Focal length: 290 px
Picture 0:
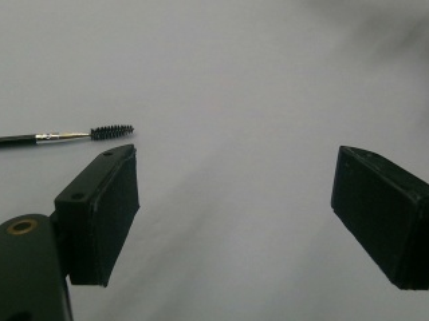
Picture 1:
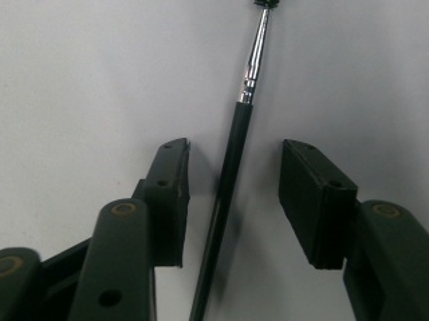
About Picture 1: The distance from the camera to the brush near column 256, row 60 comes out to 98 millimeters.
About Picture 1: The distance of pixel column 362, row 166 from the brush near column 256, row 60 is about 56 millimeters.
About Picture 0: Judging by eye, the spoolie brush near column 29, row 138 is 170 millimeters from the camera.
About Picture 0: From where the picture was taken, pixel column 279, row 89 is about 249 millimeters away.
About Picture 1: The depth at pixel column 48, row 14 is 94 millimeters.
